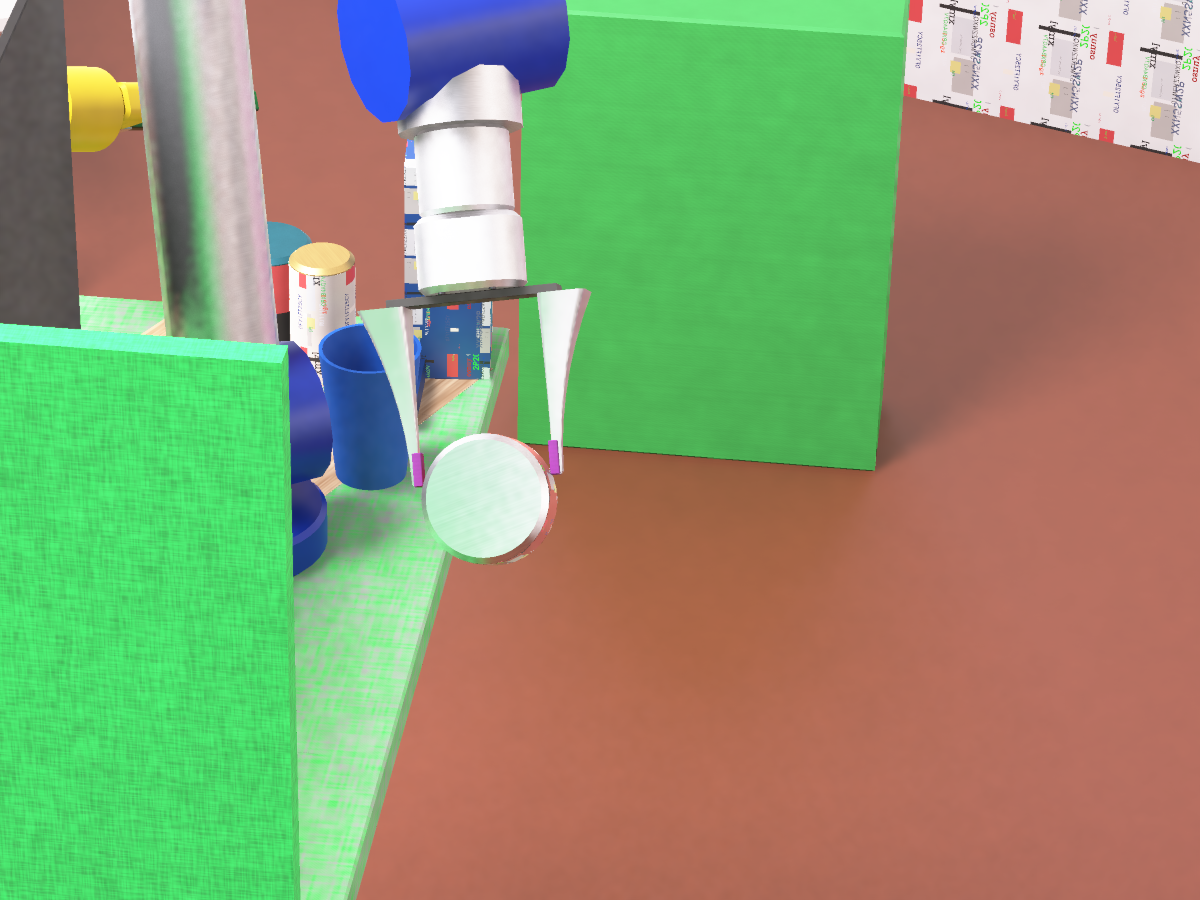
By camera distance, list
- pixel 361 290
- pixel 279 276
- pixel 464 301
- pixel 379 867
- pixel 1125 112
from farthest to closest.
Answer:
pixel 1125 112 → pixel 361 290 → pixel 379 867 → pixel 279 276 → pixel 464 301

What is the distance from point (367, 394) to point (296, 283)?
0.486 feet

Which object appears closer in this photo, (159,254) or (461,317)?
(159,254)

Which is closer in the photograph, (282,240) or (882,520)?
(282,240)

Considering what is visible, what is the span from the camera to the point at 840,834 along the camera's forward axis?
13.803ft

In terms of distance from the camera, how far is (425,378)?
10.439 feet

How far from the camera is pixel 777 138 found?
4644mm

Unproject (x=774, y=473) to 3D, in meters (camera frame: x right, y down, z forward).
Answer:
(0.221, 0.030, 4.861)

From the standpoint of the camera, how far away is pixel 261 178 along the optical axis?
9.291ft

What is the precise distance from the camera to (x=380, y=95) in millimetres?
2515

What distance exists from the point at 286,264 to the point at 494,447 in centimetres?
67.9

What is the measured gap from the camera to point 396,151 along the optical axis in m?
5.619

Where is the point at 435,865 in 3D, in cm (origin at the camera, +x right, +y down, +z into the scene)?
(-17.7, 44.8, 414.3)

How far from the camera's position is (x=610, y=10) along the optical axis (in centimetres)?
459.6

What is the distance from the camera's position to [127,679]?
7.302 ft

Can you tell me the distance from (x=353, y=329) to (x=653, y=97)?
166.5 centimetres

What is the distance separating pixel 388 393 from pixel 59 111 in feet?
1.203
